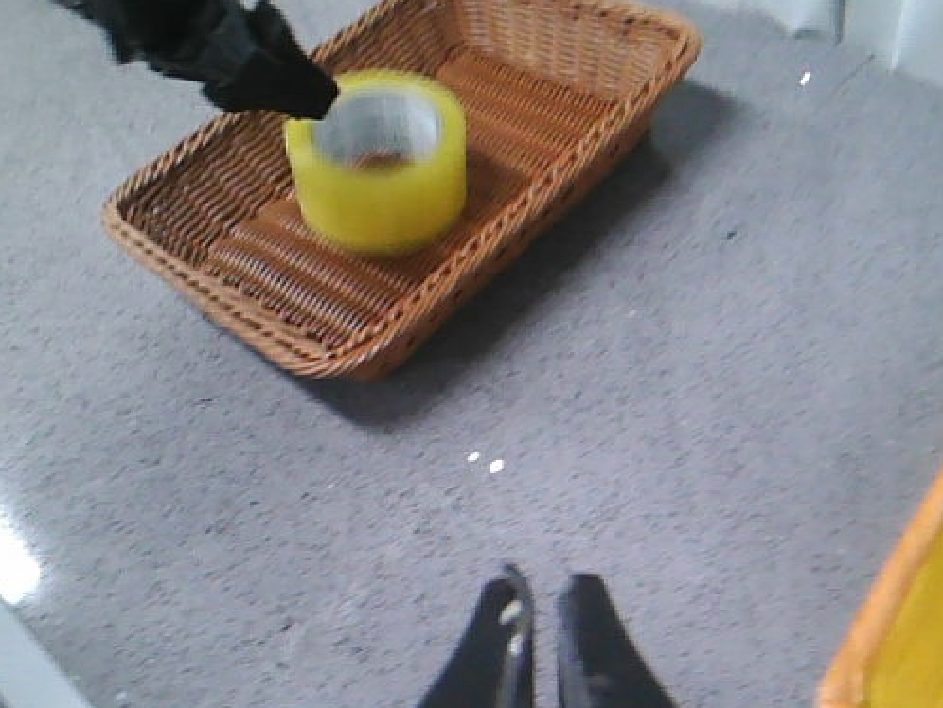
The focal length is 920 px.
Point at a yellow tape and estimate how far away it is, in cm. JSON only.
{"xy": [391, 205], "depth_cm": 56.0}
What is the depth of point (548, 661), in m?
0.103
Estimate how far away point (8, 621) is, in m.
0.489
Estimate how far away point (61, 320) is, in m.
0.628
